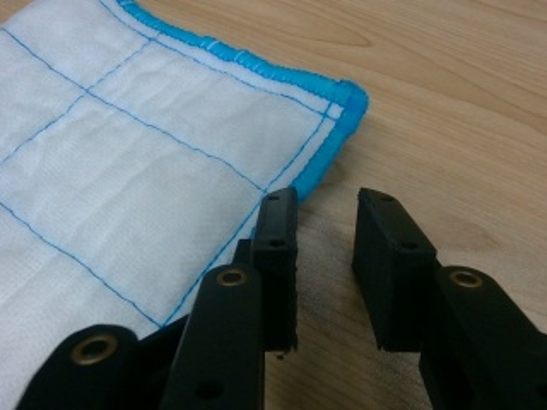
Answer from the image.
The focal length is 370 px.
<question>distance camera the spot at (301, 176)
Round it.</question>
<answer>12 centimetres</answer>
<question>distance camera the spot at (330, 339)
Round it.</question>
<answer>10 centimetres</answer>
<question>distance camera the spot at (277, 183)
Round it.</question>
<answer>12 centimetres</answer>
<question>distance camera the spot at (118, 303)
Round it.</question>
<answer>11 centimetres</answer>
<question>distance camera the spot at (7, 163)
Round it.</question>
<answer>13 centimetres</answer>
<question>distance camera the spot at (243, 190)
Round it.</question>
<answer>12 centimetres</answer>
